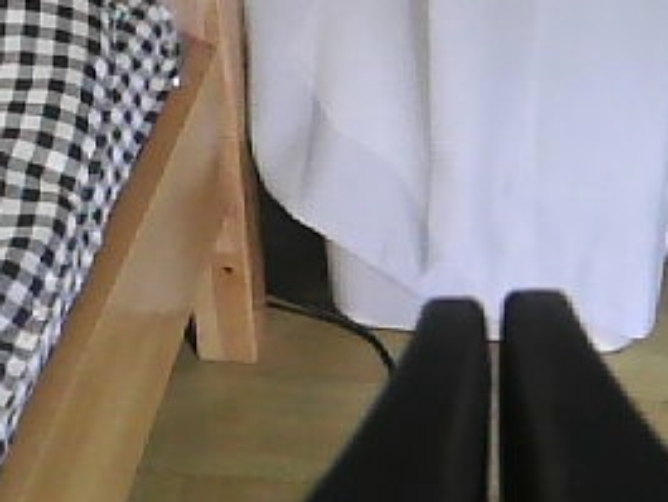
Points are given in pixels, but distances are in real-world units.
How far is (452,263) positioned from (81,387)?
479 millimetres

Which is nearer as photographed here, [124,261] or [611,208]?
[124,261]

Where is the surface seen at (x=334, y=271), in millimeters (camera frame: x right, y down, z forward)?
(1, 21, 1367)

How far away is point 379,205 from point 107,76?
37.9 centimetres

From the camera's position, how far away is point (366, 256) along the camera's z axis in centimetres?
121.2

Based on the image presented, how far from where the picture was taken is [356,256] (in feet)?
3.975

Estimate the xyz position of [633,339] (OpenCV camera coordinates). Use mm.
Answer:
(316, 95, 1319)

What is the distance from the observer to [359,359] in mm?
1371

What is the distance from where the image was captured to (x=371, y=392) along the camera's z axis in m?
1.338

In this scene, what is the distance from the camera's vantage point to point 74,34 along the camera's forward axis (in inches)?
33.86

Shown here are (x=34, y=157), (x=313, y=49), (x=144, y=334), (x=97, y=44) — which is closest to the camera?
(x=34, y=157)

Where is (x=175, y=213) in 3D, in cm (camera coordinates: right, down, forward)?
(-12.4, -3.1, 101.3)

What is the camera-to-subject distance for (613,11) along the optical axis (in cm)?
108.6

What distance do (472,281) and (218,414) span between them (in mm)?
296

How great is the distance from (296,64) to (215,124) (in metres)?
0.098

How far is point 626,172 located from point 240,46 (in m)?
0.386

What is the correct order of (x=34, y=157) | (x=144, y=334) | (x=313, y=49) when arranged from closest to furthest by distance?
1. (x=34, y=157)
2. (x=144, y=334)
3. (x=313, y=49)

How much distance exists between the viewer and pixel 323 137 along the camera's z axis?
3.833 ft

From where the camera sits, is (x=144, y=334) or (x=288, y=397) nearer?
(x=144, y=334)

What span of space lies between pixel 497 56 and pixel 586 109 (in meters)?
0.105

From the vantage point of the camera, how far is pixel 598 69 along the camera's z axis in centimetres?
112.2

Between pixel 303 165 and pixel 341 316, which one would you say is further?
pixel 341 316

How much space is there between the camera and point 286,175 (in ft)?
3.890
